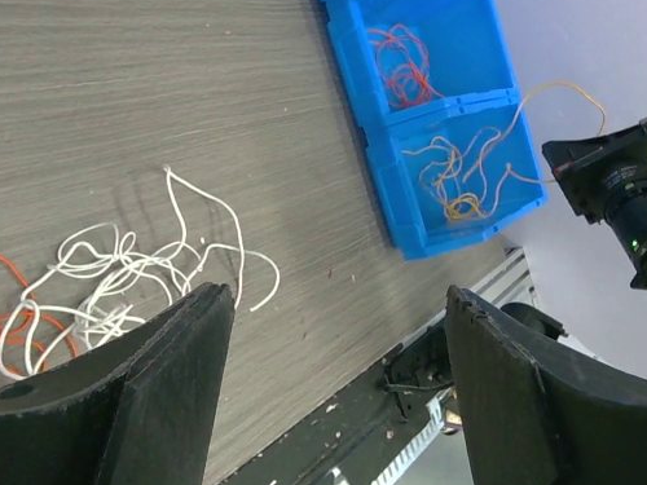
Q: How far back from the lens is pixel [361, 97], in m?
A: 0.567
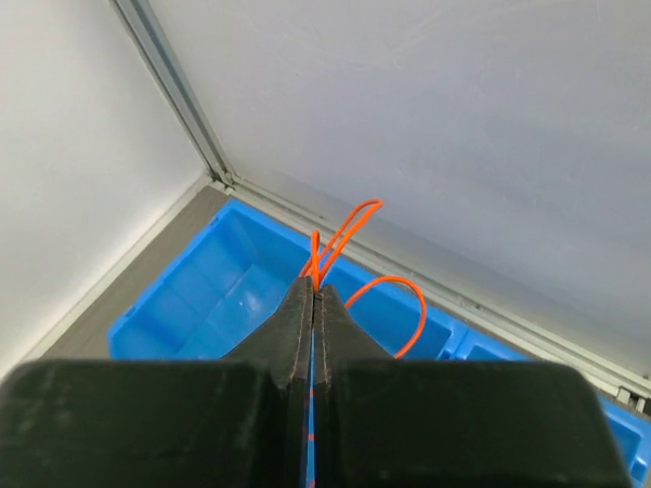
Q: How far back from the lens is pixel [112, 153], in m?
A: 0.572
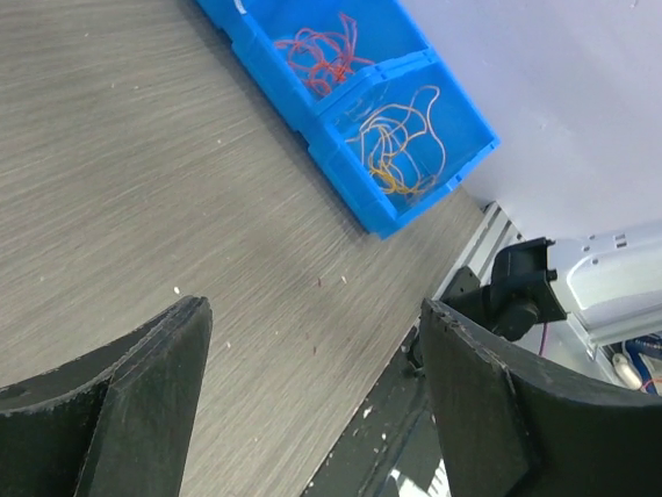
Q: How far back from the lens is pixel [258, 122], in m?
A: 0.512
